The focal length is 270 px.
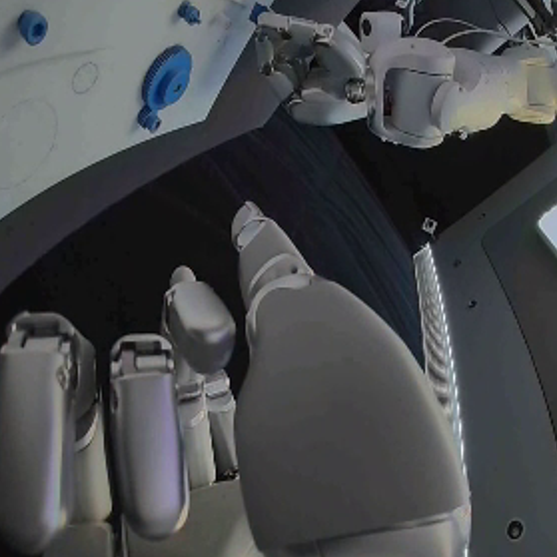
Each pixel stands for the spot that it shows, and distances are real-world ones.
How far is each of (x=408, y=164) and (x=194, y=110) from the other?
8.042 ft

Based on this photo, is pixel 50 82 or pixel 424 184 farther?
pixel 424 184

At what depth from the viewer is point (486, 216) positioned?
2.14 m

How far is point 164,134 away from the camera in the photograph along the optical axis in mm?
352

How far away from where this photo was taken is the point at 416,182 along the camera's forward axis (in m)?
2.35

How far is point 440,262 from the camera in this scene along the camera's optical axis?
230.6cm

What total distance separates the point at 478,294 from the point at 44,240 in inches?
91.56

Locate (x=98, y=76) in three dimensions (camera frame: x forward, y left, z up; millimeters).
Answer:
(166, 138, 134)

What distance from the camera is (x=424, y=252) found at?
2497 millimetres

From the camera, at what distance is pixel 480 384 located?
1.32m

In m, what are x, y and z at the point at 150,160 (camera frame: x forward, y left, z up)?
(0.367, 0.188, 0.147)

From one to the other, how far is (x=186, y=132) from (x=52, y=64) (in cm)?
29.9

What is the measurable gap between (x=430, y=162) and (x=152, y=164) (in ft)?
8.58

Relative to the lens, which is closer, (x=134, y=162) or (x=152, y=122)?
(x=152, y=122)

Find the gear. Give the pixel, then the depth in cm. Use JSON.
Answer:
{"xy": [166, 78], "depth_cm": 22.9}

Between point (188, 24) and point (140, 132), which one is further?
point (140, 132)

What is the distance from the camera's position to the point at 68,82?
0.14m

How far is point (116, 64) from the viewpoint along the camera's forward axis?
6.88 inches
